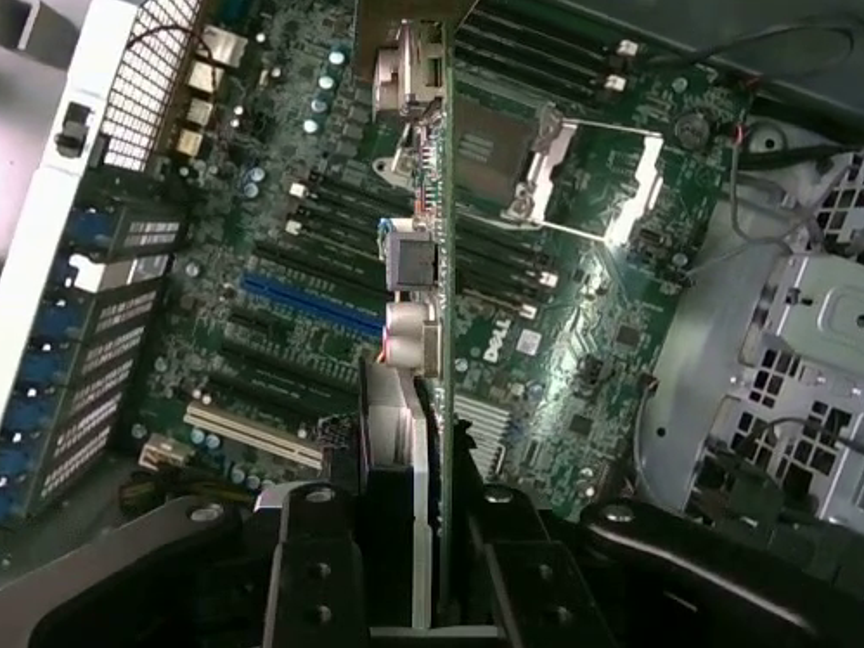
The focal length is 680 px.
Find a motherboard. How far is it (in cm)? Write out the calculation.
Pixel: (584, 156)
Endpoints: (168, 170), (665, 334)
Apparent size = sqrt((665 - 168)^2 + (334 - 170)^2) = 523 px
True size ≈ 30.1 cm
Distance = focal length * true size / apparent size = 680 * 30.1 / 523 = 39.1 cm
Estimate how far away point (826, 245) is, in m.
0.379
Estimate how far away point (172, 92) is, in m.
0.354
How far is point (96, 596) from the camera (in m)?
0.081
